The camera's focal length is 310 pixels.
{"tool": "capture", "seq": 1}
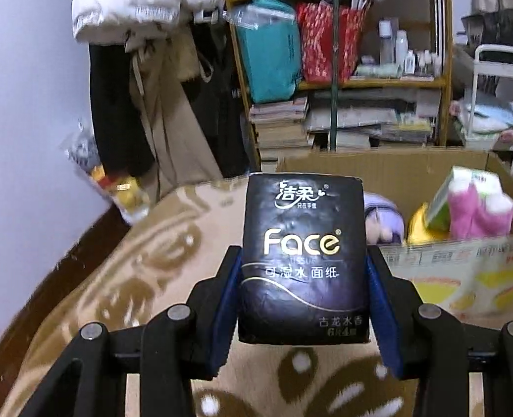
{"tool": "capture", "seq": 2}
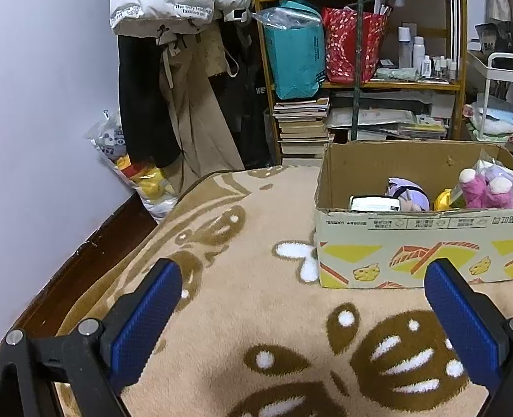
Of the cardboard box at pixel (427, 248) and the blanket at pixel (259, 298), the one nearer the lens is the cardboard box.
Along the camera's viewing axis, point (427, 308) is two hundred seventy-three millimetres out.
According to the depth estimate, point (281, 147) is one thousand one hundred thirty-eight millimetres from the camera.
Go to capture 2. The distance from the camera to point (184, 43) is eight hundred seventy-five millimetres.
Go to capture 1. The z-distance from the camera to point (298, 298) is one hundred two millimetres.
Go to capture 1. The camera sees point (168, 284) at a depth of three hundred sixty-three millimetres.
